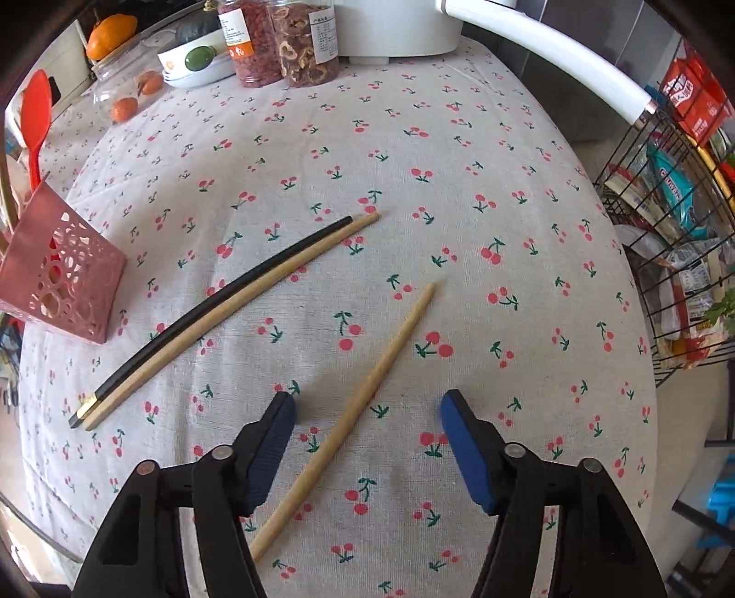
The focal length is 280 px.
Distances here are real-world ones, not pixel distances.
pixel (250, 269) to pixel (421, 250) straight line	8.9 cm
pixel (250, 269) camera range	13.5 cm
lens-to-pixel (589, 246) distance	14.2 cm
